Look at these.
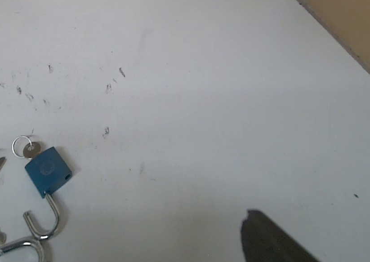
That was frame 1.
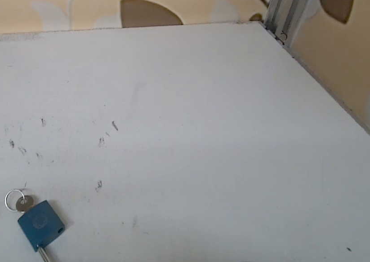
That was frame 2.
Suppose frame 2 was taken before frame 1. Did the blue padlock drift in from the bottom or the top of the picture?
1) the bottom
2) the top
1) the bottom
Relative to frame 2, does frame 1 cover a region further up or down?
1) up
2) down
2) down
